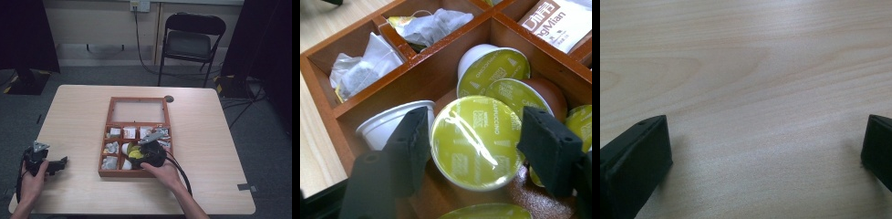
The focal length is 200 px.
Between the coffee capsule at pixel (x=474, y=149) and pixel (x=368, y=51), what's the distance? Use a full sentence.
The coffee capsule at pixel (x=474, y=149) and pixel (x=368, y=51) are 11.1 centimeters apart.
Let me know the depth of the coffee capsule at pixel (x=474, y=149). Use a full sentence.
The z-distance from the camera to the coffee capsule at pixel (x=474, y=149) is 9.0 centimeters.
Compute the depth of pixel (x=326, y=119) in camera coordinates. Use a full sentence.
From the lens, pixel (x=326, y=119) is about 11.6 centimeters away.
